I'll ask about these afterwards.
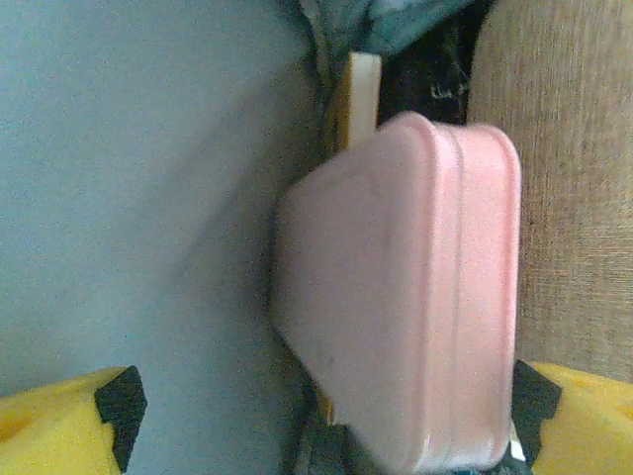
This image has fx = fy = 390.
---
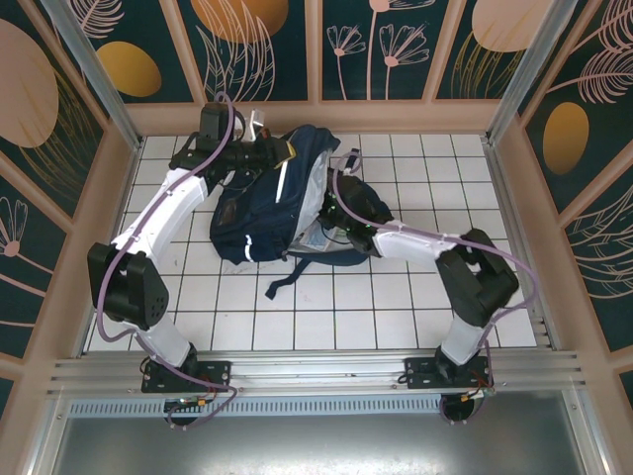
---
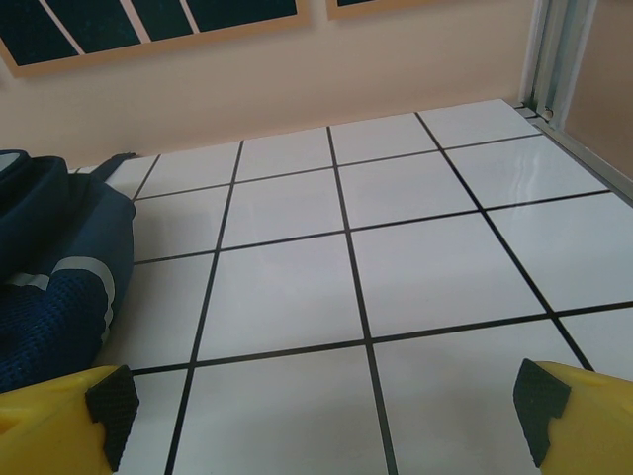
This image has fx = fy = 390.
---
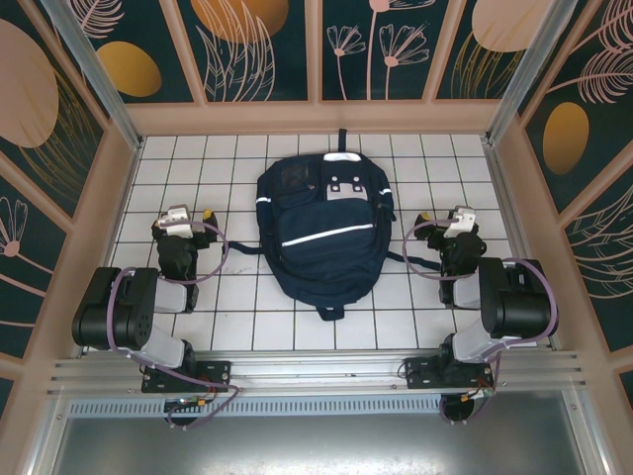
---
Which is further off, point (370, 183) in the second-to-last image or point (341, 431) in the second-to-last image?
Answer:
Point (370, 183) in the second-to-last image
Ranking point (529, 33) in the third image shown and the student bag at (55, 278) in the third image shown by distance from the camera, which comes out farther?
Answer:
Point (529, 33) in the third image shown
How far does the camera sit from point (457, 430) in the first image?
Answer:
8.4 cm
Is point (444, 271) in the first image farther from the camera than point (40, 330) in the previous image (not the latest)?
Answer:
No
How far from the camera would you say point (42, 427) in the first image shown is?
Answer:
6.4 cm
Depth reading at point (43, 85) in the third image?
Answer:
43.1 cm
